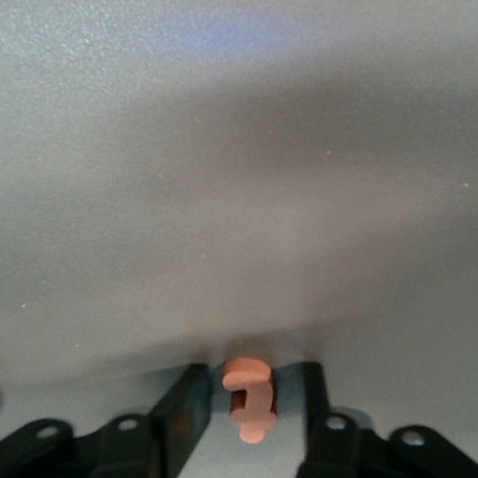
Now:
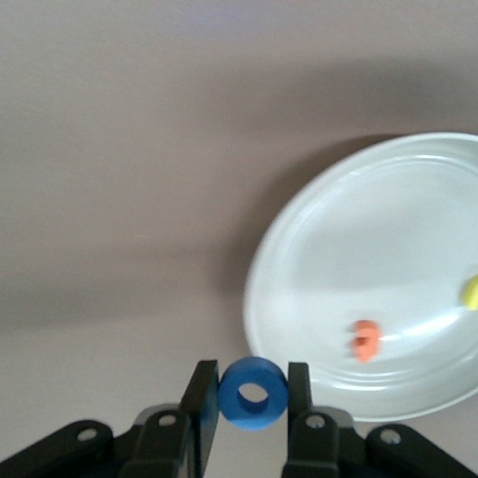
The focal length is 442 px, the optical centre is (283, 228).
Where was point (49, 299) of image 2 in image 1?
[304, 320]
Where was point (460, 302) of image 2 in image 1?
out of view
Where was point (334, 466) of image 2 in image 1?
on the gripper
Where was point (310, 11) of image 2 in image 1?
out of view
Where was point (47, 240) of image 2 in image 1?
[308, 211]
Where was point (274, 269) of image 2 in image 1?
out of view
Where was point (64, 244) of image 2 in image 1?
[335, 215]
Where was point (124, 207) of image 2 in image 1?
[443, 132]
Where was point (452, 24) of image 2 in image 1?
out of view
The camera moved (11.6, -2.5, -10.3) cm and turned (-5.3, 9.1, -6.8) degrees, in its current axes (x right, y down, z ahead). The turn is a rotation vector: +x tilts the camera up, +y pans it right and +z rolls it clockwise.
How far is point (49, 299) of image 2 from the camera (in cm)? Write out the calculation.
Same point in image 1: (304, 320)
Lens distortion: small
Corrected for the turn = (304, 320) rotated by (5.3, -9.1, 6.8) degrees = (225, 276)
Shift in x = 225 - 49 = 176 px
Pixels from centre = 225 - 283 = -58 px
Depth = (focal length * move right - pixels from centre * move ahead) / shift = (442 * 11.6 - (-58) * (-10.3)) / 176 = (5127.2 - 597.4) / 176 = 4529.8 / 176 = 25.7 cm
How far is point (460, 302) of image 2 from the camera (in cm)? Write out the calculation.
Same point in image 1: out of view, so can't triangulate
Depth ~ 29.4 cm
